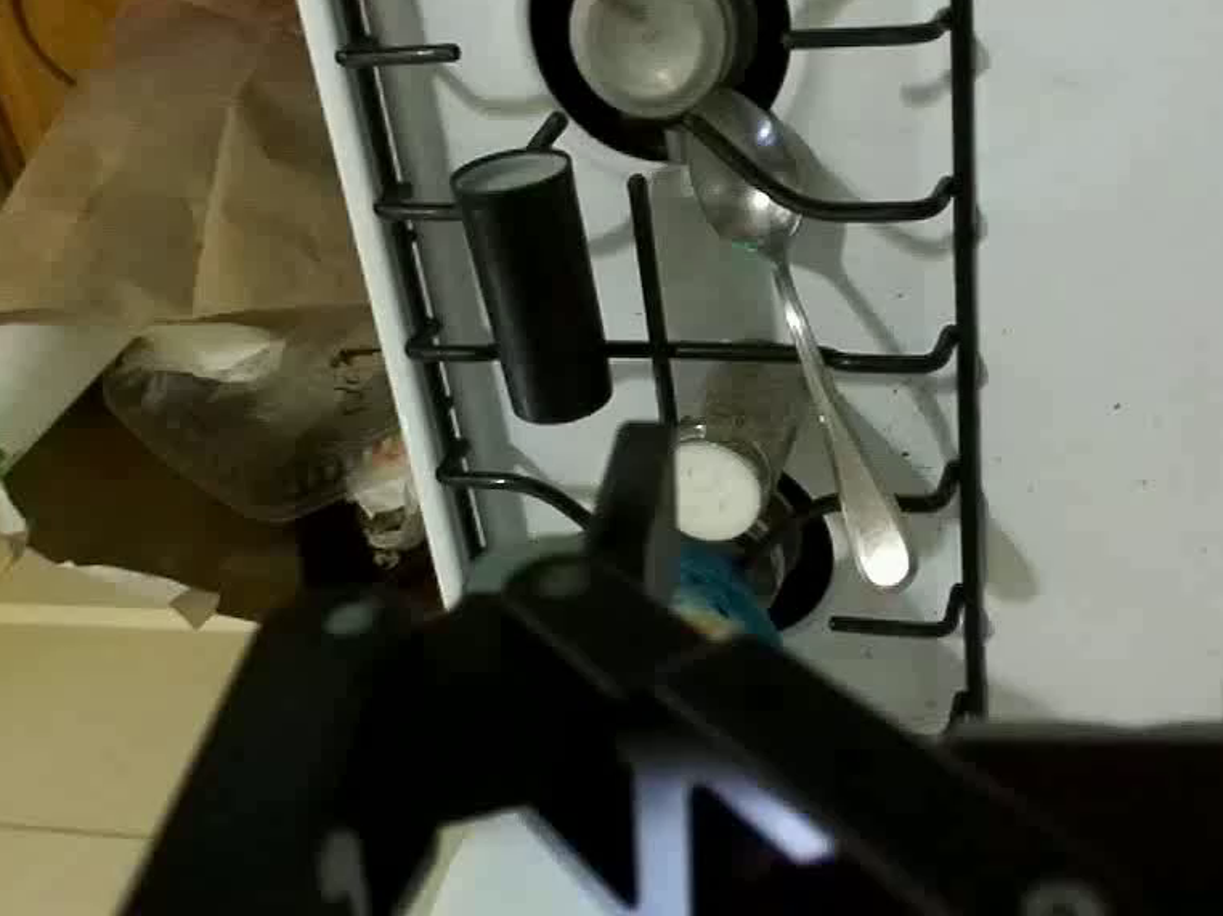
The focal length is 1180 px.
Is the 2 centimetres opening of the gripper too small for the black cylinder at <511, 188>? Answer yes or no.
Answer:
Yes
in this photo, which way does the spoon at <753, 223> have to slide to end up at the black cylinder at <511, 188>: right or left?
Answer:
Left
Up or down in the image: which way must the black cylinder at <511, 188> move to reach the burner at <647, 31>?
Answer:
Up
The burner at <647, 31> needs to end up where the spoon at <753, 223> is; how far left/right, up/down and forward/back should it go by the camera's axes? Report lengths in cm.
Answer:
Right: 3.8 centimetres, then down: 6.9 centimetres, then forward: 1.1 centimetres
